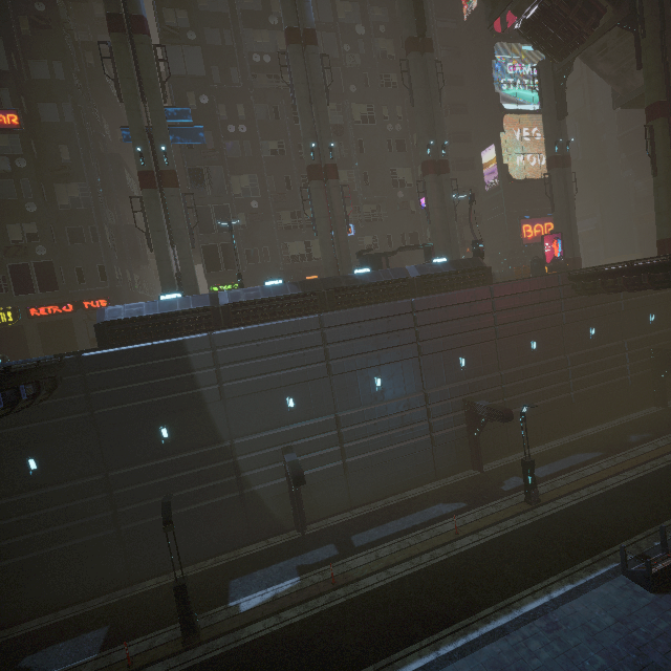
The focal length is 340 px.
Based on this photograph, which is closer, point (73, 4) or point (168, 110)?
point (168, 110)

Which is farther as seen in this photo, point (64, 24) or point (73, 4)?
point (73, 4)

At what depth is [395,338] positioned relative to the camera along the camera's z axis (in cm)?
2067

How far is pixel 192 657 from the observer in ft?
41.7

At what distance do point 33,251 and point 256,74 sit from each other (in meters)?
23.0

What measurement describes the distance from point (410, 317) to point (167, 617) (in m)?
19.1

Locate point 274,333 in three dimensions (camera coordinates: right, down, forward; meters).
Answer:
(-3.39, -0.09, 18.55)

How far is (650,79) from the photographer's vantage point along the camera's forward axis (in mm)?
22344

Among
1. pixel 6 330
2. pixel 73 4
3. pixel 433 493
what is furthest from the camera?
pixel 73 4

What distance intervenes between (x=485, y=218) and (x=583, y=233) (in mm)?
32803

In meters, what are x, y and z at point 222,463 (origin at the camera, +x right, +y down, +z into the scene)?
(-6.04, 6.88, 17.98)

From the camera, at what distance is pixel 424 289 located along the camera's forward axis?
22000 mm

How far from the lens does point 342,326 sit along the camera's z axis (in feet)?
65.3

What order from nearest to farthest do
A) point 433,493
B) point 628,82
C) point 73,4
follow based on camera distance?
point 433,493
point 628,82
point 73,4

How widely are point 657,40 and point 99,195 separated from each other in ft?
135

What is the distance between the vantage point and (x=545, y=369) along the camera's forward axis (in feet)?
79.2

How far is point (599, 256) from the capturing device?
57094 mm

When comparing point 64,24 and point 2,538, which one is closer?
point 2,538

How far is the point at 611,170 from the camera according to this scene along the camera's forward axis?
53.2m

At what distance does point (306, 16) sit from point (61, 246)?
78.9ft

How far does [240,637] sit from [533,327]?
24050mm

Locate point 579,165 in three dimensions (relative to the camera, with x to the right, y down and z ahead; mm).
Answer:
(39779, -27803, 54750)

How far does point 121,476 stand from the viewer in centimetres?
1662
